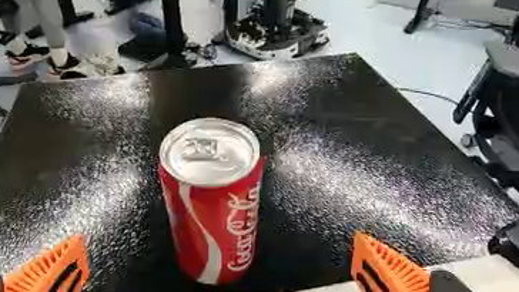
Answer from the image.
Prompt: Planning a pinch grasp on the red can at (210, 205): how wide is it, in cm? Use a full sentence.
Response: The real width of the red can at (210, 205) is roughly 5.2 cm.

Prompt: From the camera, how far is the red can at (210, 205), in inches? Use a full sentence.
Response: The camera is separated from the red can at (210, 205) by 6.8 in.

